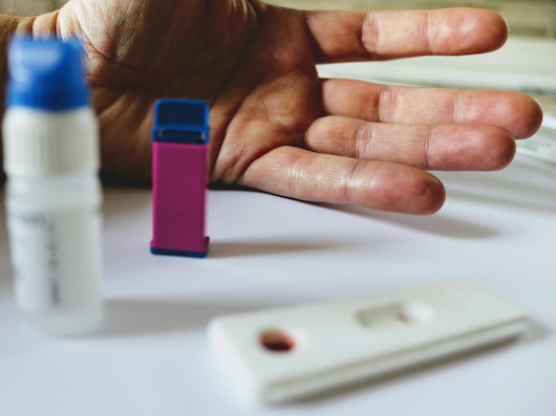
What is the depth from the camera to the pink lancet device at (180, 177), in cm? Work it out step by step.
Edges: (182, 99), (179, 255)
Real size across the line of sight ≈ 4.0 cm
Size in pixels = √((182 - 179)² + (255 - 99)²) = 156 px
Focal length ≈ 1160 px
Distance = focal length · real size / size in pixels = 1160 · 4.0 / 156 = 29.7 cm
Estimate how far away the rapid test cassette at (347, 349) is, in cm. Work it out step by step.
Edges: (221, 363), (528, 317)
Real size across the line of sight ≈ 6.9 cm
Size in pixels = √((528 - 221)² + (363 - 317)²) = 310 px
Distance = focal length · real size / size in pixels = 1160 · 6.9 / 310 = 25.8 cm
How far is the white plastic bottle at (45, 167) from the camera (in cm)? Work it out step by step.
Edges: (45, 40), (60, 333)
Real size across the line of sight ≈ 6.4 cm
Size in pixels = √((60 - 45)² + (333 - 40)²) = 293 px
Distance = focal length · real size / size in pixels = 1160 · 6.4 / 293 = 25.3 cm
